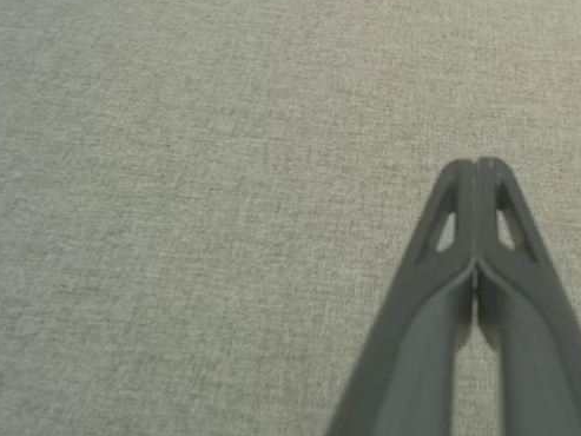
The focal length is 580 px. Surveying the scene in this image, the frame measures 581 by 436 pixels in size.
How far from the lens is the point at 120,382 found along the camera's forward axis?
171 mm

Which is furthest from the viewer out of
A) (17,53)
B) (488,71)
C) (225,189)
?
(17,53)

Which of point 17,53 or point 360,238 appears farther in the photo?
point 17,53

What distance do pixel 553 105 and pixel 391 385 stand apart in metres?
0.187

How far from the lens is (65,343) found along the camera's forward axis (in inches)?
7.06

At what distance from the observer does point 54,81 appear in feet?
0.807

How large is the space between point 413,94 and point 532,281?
165 mm

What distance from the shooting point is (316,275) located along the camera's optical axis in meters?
0.181

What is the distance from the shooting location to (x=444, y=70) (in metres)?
0.232

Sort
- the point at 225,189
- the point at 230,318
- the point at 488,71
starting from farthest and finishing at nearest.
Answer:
the point at 488,71
the point at 225,189
the point at 230,318

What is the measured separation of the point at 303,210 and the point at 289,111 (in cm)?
4.8

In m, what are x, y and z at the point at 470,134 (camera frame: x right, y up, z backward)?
(0.067, 0.031, -0.207)

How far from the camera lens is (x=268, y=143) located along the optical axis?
214 mm

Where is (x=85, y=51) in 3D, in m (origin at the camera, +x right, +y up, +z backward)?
(-0.081, 0.069, -0.256)

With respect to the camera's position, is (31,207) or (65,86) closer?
(31,207)

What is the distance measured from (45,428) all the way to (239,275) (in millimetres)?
58

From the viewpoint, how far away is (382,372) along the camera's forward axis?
0.065 m

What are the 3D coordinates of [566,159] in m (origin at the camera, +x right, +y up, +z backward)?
(0.101, 0.020, -0.194)

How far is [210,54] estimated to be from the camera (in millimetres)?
249

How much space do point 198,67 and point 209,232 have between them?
83 mm

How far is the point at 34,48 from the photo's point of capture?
262mm

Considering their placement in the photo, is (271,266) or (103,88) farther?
(103,88)

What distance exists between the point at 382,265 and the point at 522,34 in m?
0.143
